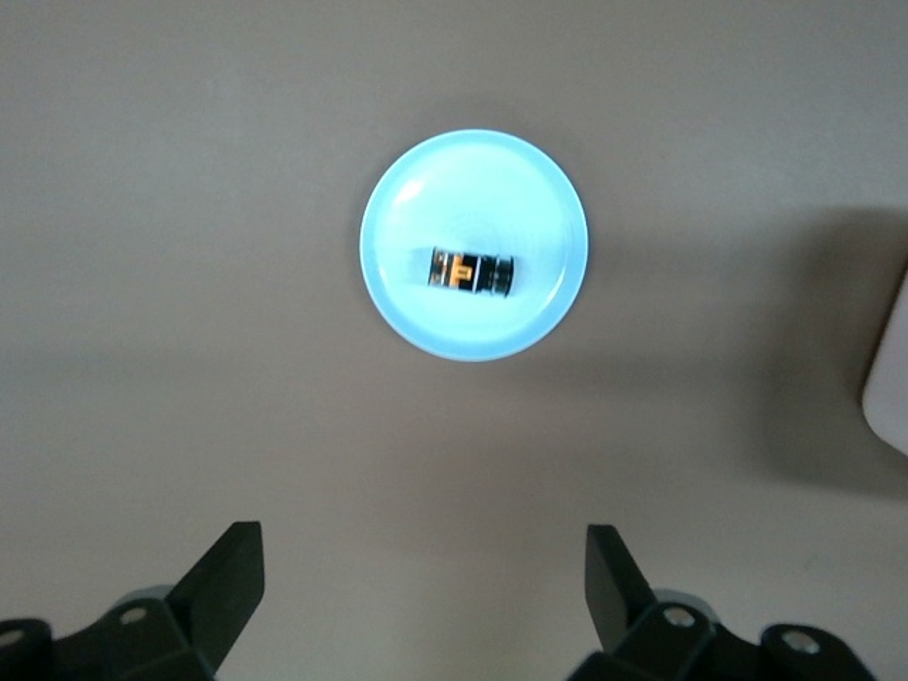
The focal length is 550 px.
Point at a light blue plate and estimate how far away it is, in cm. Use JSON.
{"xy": [480, 192], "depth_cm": 44.9}
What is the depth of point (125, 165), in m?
0.452
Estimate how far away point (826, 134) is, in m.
0.444
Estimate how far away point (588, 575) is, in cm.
14.8
